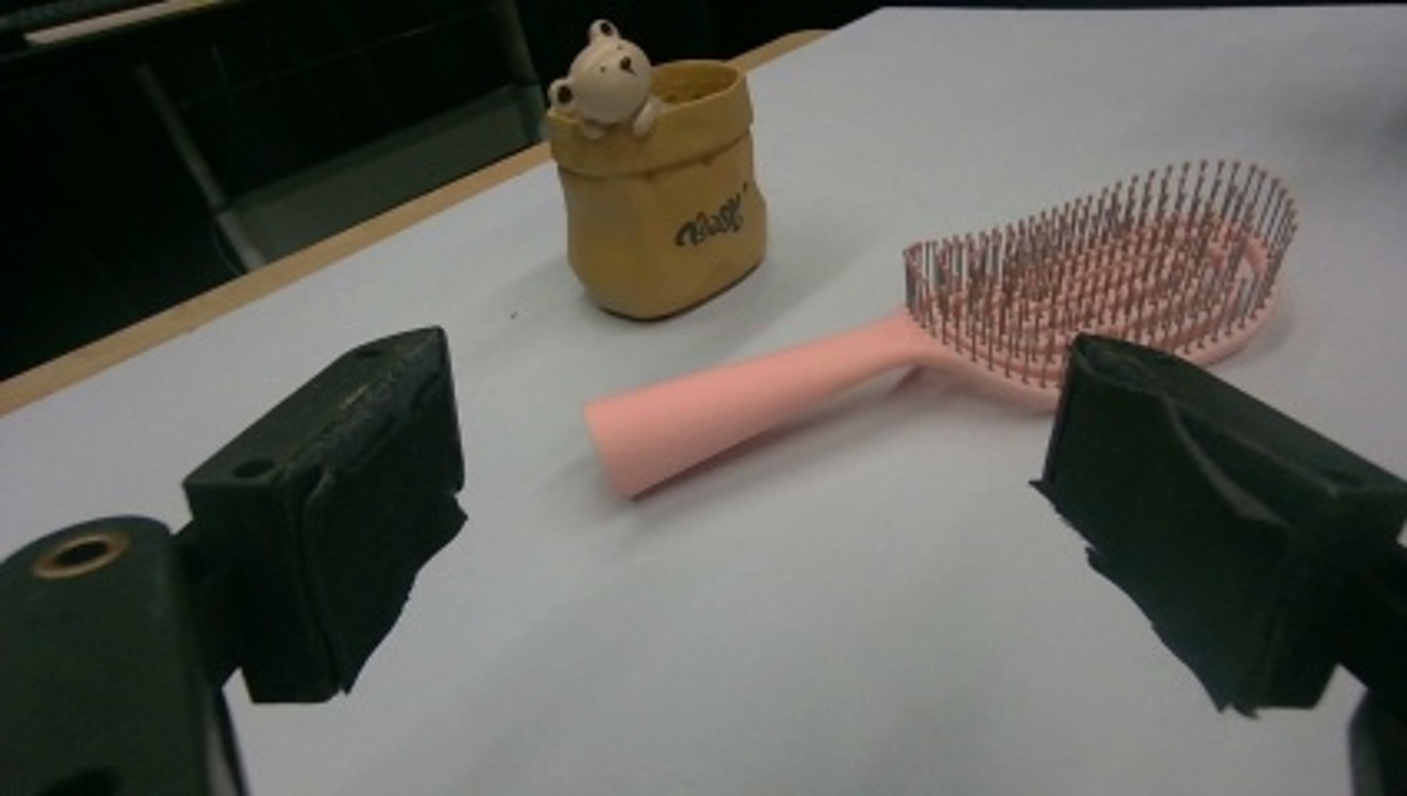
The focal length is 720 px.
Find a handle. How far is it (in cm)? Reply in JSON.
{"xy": [662, 426], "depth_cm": 20.1}
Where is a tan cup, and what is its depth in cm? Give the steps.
Location: (665, 207)
Opposite edges: (570, 206), (750, 176)
Apparent span = sqrt((750 - 570)^2 + (206 - 176)^2) = 182 px
Actual span: about 7.0 cm
Distance from the camera = focal length * actual span / apparent span = 720 * 7.0 / 182 = 27.7 cm
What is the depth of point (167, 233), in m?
1.402
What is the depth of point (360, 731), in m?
0.167
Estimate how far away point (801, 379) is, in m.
0.211
